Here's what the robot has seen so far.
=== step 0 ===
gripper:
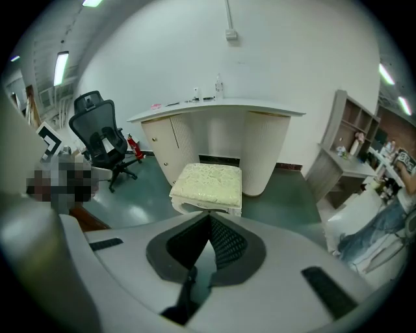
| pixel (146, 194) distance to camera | 975 mm |
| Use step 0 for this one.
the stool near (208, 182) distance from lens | 484 mm |
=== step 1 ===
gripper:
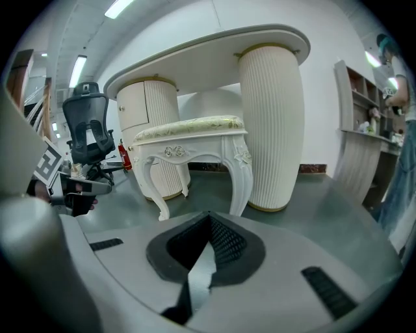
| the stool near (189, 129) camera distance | 196 mm |
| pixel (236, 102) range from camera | 699 mm |
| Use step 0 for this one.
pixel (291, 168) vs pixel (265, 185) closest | pixel (265, 185) |
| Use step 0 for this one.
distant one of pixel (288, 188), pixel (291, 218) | pixel (288, 188) |
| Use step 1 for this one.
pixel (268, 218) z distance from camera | 417 mm |
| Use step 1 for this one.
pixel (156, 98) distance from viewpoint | 415 mm |
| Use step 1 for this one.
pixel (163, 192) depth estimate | 588 mm |
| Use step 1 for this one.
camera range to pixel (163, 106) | 455 mm |
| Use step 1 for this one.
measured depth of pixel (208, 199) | 584 mm |
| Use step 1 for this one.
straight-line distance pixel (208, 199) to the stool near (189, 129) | 488 mm |
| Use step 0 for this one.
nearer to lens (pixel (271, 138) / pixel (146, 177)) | pixel (271, 138) |
